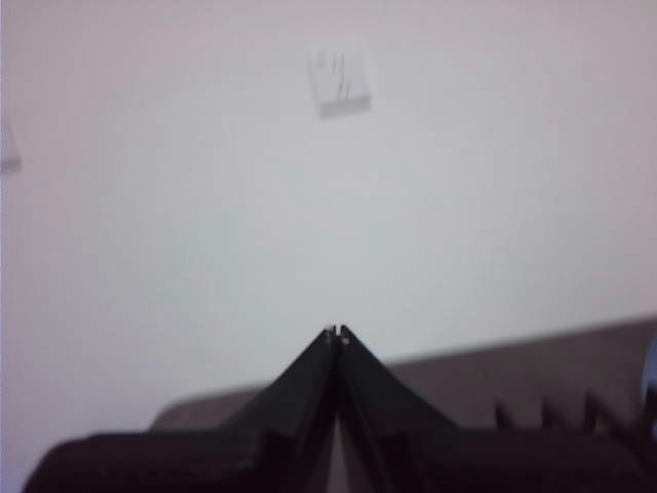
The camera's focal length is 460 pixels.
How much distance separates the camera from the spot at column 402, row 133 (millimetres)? 764mm or so.
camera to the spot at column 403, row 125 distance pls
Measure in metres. Somewhere near 0.762m.
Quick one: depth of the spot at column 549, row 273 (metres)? That's 0.839m.
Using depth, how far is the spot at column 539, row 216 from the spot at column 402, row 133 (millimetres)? Approximately 281mm.
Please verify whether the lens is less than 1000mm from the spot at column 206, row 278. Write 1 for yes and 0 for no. 1
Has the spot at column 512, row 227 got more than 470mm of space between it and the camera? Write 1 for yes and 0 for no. 1
